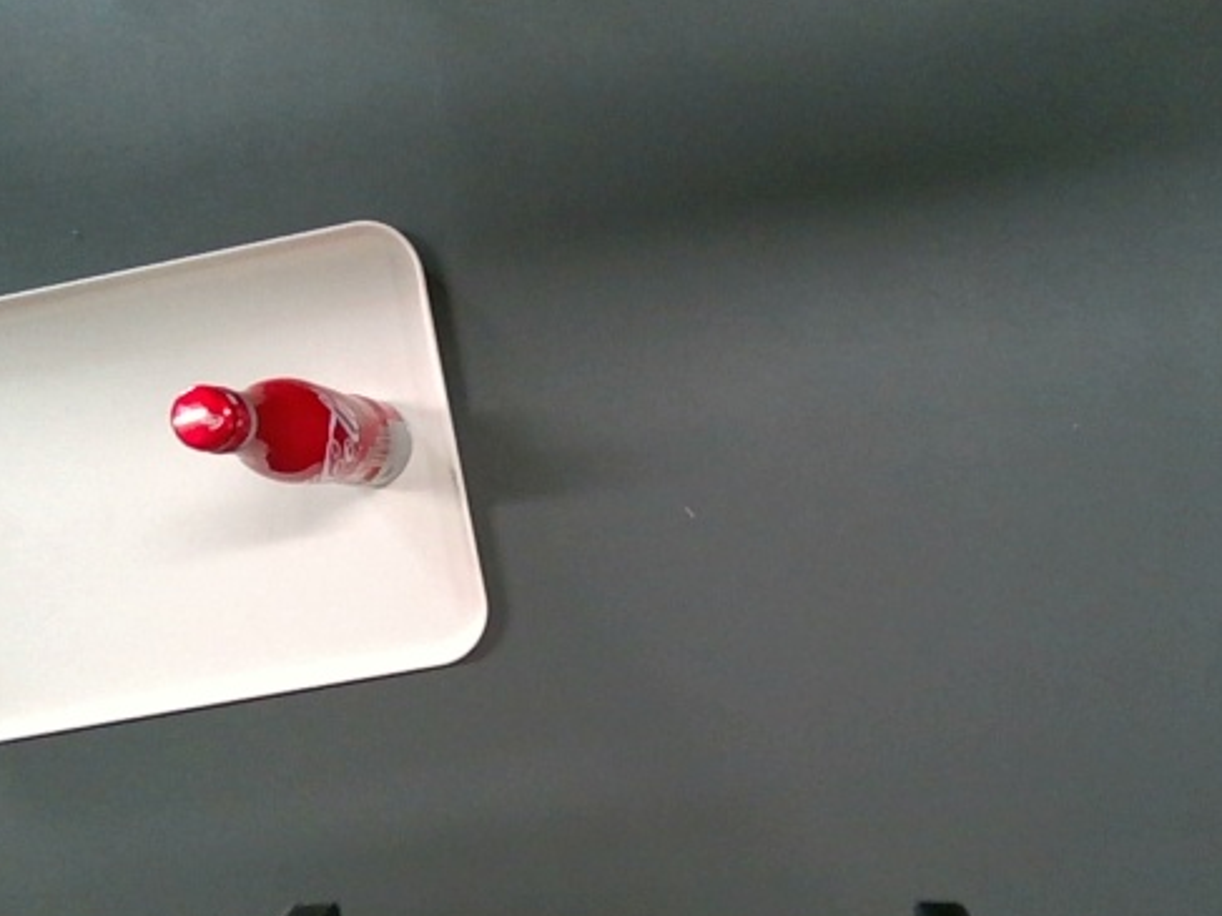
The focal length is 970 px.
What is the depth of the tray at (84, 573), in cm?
59.7
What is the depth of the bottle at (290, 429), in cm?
48.0
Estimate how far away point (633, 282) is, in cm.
57.5
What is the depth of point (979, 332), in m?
0.569
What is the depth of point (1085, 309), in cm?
56.5
